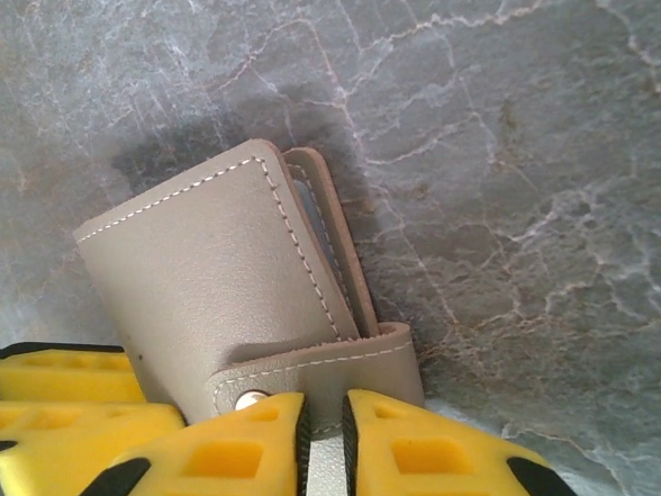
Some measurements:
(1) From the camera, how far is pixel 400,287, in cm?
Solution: 9.2 cm
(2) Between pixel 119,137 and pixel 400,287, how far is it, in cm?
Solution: 9.3 cm
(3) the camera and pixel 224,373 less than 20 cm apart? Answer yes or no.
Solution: Yes
